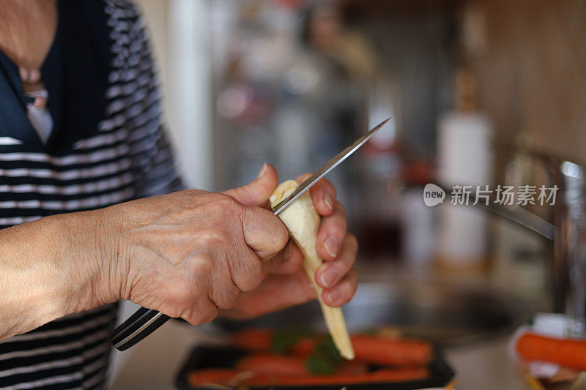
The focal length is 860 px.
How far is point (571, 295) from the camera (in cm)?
67.2
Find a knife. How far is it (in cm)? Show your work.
Position in the image: (156, 317)
Edge pixels: (114, 346), (389, 118)
Span in pixels = sqrt((389 - 114)^2 + (346 - 118)^2) = 357 px
Actual span: about 20.9 cm
Depth = focal length * actual span / span in pixels = 860 * 20.9 / 357 = 50.3 cm
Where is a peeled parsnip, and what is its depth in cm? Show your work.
Position in the image: (307, 241)
Edge pixels: (285, 181), (348, 358)
Span in pixels = sqrt((348 - 285)^2 + (358 - 181)^2) = 188 px
Actual span: about 12.1 cm
Depth = focal length * actual span / span in pixels = 860 * 12.1 / 188 = 55.4 cm
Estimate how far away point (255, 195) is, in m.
0.540
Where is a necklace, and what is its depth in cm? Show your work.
Position in the image: (31, 81)
Edge pixels: (24, 66), (43, 107)
Span in pixels = sqrt((43 - 24)^2 + (107 - 66)^2) = 45 px
Actual span: about 3.1 cm
Depth = focal length * actual span / span in pixels = 860 * 3.1 / 45 = 59.2 cm
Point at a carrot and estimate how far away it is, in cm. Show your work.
Position in the image: (300, 380)
Edge pixels: (188, 378), (428, 374)
Span in pixels = sqrt((428 - 188)^2 + (378 - 374)^2) = 240 px
Actual span: about 18.3 cm
Depth = focal length * actual span / span in pixels = 860 * 18.3 / 240 = 65.6 cm
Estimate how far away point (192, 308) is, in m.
0.501
